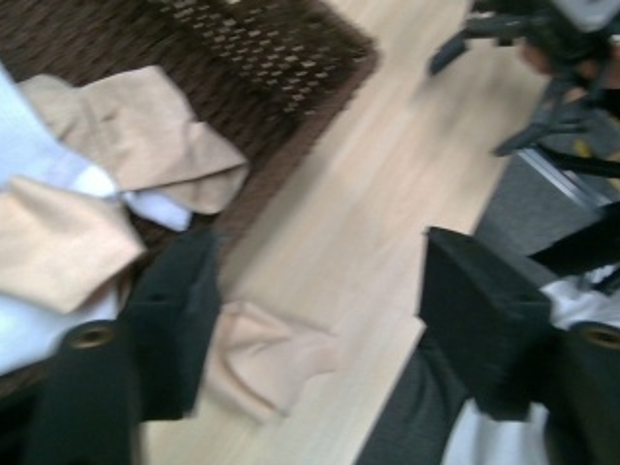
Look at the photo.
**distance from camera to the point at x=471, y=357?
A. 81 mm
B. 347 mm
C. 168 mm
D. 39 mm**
A.

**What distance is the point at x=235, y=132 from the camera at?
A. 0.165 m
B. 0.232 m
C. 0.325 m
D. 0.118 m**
C.

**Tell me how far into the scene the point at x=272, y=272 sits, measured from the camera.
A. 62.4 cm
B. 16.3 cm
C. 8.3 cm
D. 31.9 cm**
D.

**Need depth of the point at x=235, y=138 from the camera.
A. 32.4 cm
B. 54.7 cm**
A.

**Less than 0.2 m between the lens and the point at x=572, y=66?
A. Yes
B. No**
B.

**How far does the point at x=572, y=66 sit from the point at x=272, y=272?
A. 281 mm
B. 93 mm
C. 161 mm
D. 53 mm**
A.

